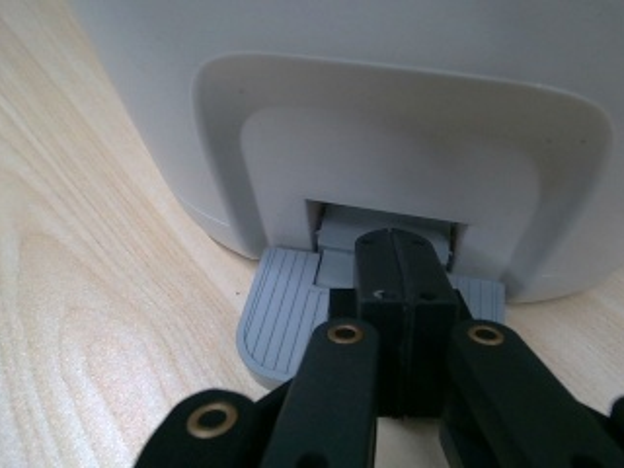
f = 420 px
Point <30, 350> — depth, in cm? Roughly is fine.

Approx. 12 cm.

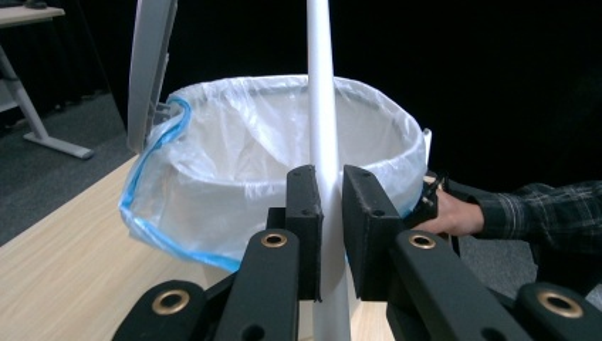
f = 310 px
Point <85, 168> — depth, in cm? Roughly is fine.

Approx. 162 cm.

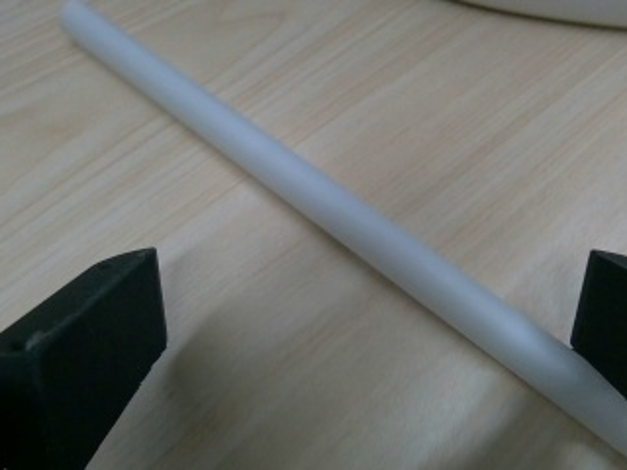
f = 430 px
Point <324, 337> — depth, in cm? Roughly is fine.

Approx. 10 cm.

